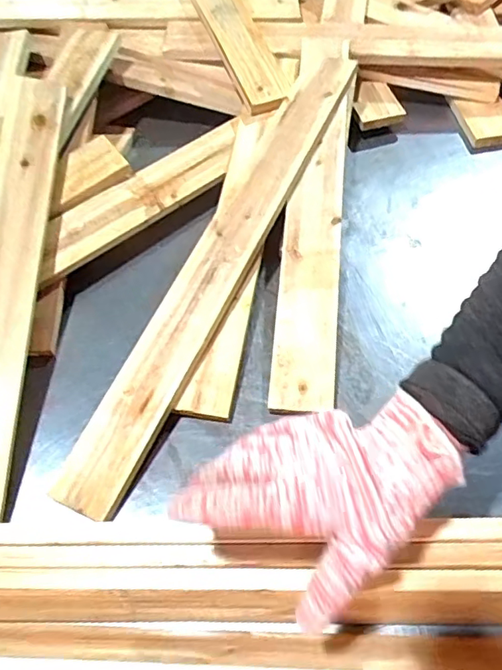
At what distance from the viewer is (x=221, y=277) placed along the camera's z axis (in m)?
0.521

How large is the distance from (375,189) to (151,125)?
1.140 ft

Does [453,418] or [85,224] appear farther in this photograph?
[85,224]

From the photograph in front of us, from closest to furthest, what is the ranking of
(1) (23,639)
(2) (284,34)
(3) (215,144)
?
(1) (23,639), (3) (215,144), (2) (284,34)

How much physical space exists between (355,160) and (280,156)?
14.0cm

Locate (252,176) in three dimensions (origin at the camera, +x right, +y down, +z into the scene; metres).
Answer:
(0.002, -0.174, 0.576)

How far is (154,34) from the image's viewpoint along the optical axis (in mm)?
740

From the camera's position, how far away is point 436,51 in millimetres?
682

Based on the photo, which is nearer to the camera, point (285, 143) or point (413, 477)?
point (413, 477)

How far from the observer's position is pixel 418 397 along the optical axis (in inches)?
12.75

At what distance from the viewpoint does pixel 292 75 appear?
2.288 feet

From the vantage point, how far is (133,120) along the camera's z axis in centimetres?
77.3

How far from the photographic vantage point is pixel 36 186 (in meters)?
0.562

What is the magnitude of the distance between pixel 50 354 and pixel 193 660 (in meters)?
0.328

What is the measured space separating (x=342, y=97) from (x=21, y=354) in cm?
45.9

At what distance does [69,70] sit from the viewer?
0.645 m

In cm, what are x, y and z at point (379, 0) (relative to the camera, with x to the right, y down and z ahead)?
(18.9, -49.0, 76.2)

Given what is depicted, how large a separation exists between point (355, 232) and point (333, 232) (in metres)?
0.069

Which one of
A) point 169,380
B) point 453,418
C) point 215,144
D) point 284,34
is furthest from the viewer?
point 284,34

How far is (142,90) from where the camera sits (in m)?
0.731

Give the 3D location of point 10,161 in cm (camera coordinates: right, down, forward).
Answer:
(-25.3, -18.2, 55.2)

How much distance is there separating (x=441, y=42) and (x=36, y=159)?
53.3cm
